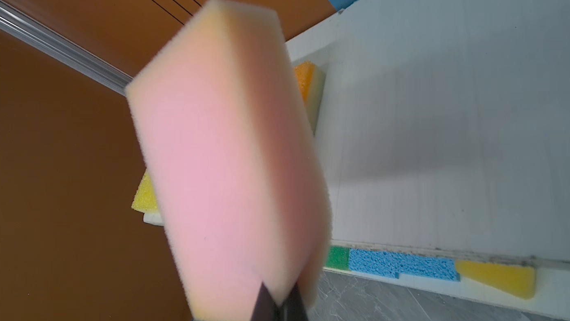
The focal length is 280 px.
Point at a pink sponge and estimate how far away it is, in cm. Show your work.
Pixel: (227, 158)
Opposite edges: (190, 18), (271, 295)
Apparent span = sqrt((271 - 190)**2 + (295 - 18)**2) = 289 px
Real span ~ 8.6 cm
Depth = focal length * real span / apparent span = 280 * 8.6 / 289 = 8.3 cm
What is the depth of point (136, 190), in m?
0.780
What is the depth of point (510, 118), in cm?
12.9
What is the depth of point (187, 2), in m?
0.522
